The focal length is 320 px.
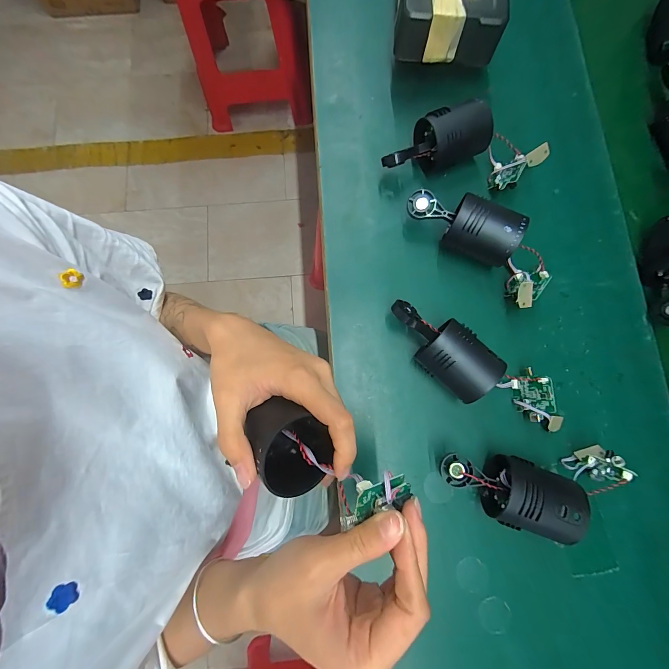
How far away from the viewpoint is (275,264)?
114.6 centimetres

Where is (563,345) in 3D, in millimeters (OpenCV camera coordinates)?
(249, 12, 346)

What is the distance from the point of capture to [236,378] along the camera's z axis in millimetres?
209

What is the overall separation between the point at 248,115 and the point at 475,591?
1533mm

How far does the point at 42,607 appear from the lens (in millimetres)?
169

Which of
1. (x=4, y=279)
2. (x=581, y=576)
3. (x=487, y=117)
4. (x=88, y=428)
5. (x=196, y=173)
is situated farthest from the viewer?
(x=196, y=173)

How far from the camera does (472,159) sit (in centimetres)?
37.4

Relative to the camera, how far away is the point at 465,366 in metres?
0.285

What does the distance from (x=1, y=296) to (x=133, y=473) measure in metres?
0.138

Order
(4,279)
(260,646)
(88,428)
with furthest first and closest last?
1. (260,646)
2. (88,428)
3. (4,279)

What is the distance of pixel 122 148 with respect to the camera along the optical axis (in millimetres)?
1286

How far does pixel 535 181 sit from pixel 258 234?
0.978 m

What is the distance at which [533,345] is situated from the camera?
345 mm

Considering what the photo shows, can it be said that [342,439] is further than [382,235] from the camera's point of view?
No

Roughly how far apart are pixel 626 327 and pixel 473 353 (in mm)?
209

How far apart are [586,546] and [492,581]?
0.321 feet

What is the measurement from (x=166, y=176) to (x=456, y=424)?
134.7cm

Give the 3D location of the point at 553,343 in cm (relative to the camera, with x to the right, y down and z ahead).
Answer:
(23.9, 1.0, 34.7)

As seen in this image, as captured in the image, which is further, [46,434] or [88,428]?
[88,428]

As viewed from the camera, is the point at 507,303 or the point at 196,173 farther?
the point at 196,173

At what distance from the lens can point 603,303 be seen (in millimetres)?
357

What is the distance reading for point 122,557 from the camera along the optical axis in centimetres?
20.5

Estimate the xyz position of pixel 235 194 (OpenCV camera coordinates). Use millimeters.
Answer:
(-369, -523, 1191)
